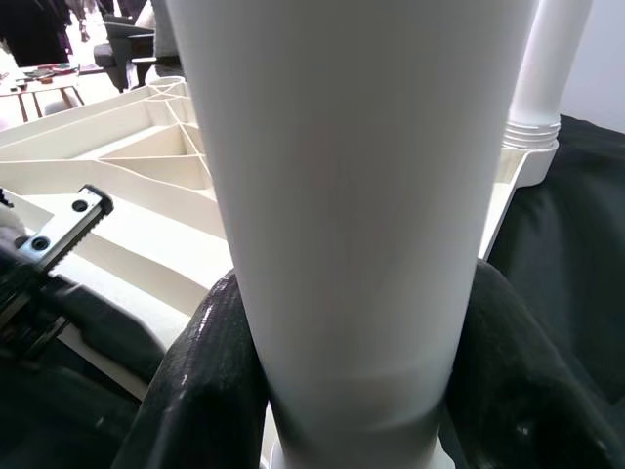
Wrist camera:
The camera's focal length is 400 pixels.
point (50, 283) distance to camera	162 mm
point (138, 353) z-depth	174 mm
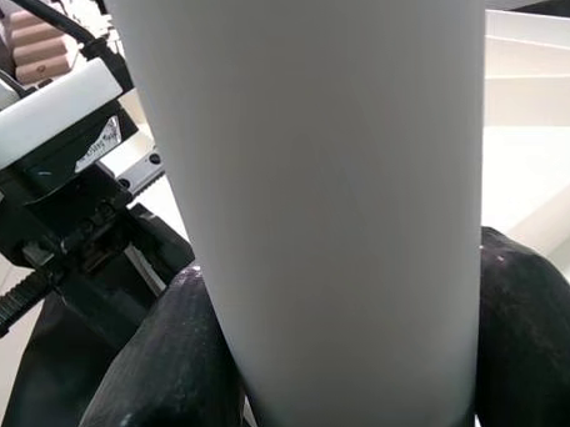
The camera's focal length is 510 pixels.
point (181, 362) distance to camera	61 mm
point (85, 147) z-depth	162 mm
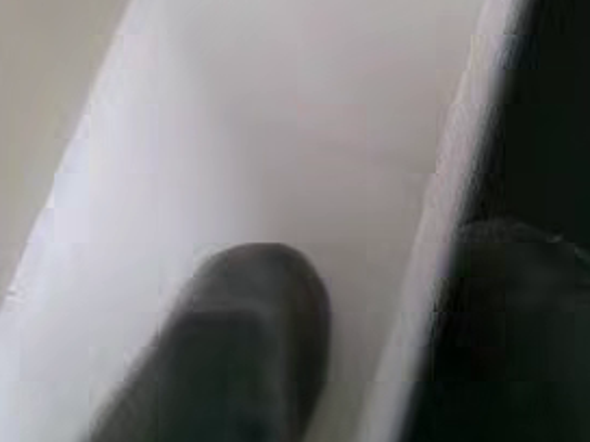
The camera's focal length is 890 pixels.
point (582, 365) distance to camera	65 mm
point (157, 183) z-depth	126 mm
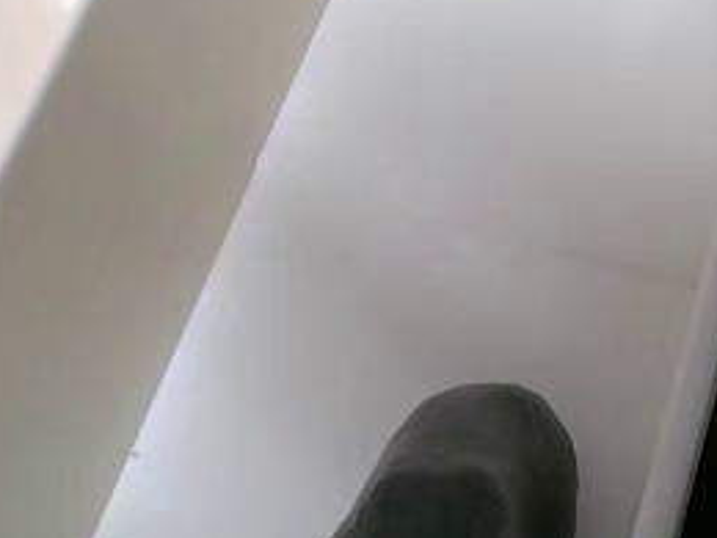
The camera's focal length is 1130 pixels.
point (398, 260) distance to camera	125 mm
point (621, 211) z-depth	122 mm
